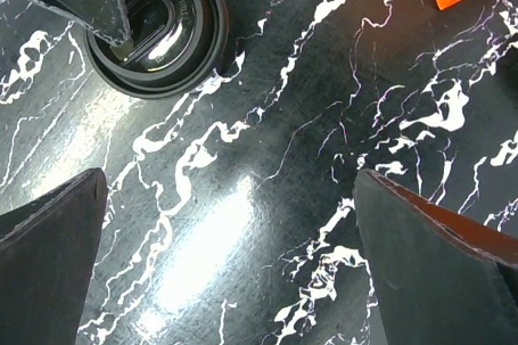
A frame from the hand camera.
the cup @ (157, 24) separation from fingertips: 14.0 cm
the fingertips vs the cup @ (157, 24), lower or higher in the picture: lower
